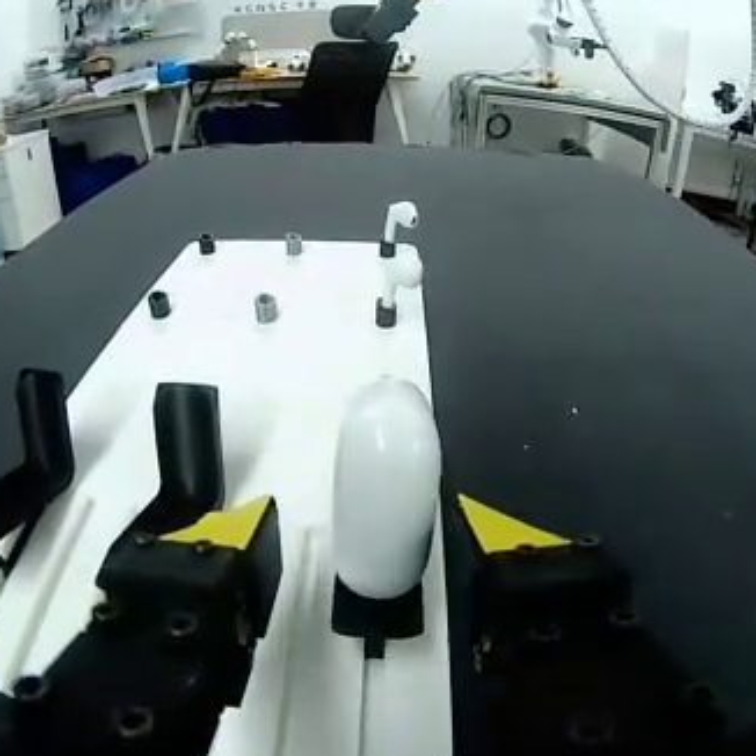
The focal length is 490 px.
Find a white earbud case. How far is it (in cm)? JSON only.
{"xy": [386, 481], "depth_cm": 9.3}
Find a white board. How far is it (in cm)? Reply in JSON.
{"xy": [281, 346], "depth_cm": 22.6}
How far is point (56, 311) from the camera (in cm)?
26.6
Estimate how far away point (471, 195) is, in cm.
45.9
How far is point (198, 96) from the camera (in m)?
2.39
